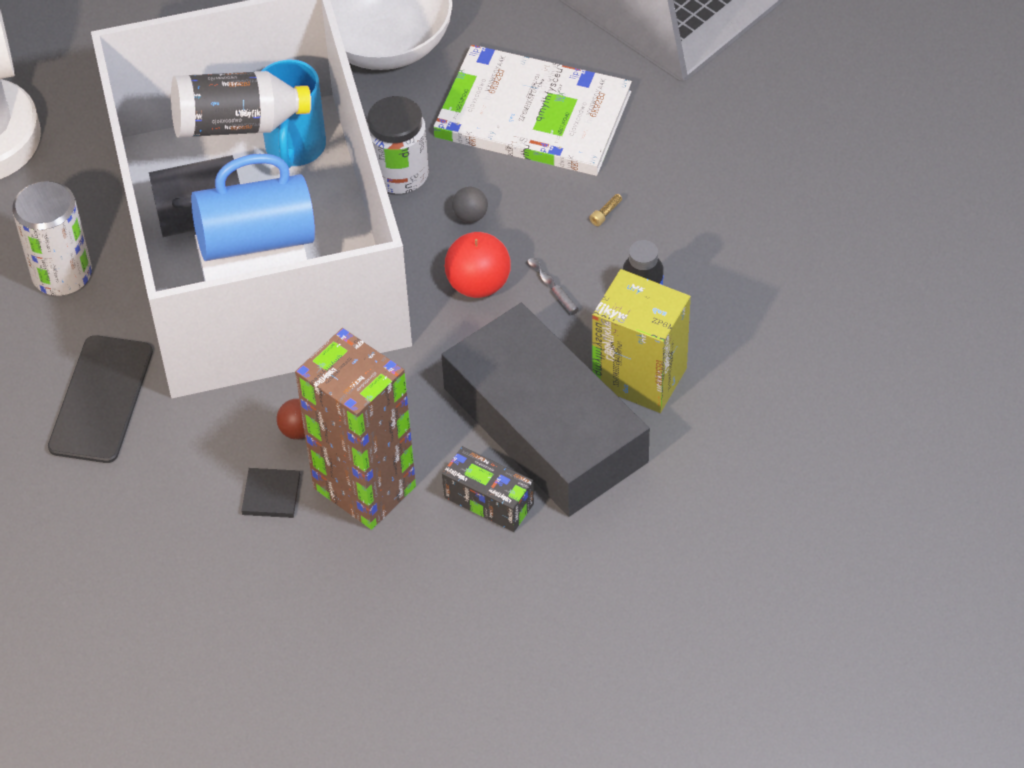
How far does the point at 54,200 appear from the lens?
8.888ft

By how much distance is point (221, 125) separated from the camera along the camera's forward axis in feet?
8.999

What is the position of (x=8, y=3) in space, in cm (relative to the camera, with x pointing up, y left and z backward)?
(45.1, 59.7, -304.9)

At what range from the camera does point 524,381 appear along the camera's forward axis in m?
2.629

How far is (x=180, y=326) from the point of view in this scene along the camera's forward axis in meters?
2.614

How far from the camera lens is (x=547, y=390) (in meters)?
2.622

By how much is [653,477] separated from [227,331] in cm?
46.2

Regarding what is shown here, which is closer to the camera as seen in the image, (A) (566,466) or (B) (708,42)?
(A) (566,466)

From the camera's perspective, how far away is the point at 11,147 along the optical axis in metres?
2.869

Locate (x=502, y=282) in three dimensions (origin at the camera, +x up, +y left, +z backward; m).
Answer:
(0.108, 0.010, -2.746)

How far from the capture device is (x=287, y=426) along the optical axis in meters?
2.641

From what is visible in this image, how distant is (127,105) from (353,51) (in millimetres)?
278

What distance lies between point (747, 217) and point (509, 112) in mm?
299

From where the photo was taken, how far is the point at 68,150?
2911 mm

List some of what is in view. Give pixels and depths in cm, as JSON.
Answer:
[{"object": "ball", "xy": [469, 204], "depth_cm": 280.4}, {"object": "mug", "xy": [253, 212], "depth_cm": 264.3}]

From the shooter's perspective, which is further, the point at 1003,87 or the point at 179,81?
the point at 1003,87

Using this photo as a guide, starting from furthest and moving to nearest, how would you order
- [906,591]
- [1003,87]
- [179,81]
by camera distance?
[1003,87]
[179,81]
[906,591]

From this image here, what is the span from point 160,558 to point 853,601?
695 millimetres
